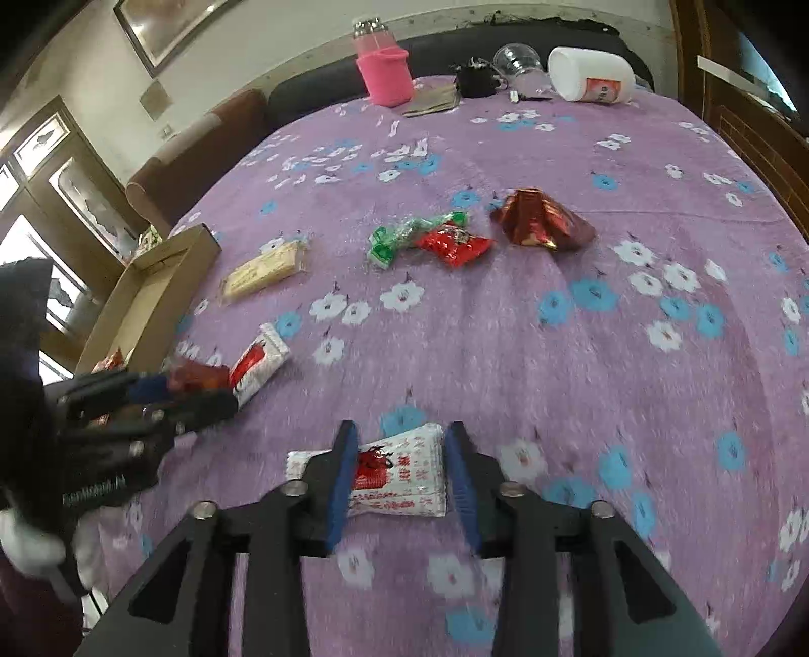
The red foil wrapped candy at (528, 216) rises 3.1cm from the table.
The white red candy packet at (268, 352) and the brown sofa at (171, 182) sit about 142.3cm from each other.
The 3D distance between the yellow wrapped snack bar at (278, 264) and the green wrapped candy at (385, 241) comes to 9.1cm.
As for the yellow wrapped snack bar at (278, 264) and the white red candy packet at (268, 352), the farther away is the yellow wrapped snack bar.
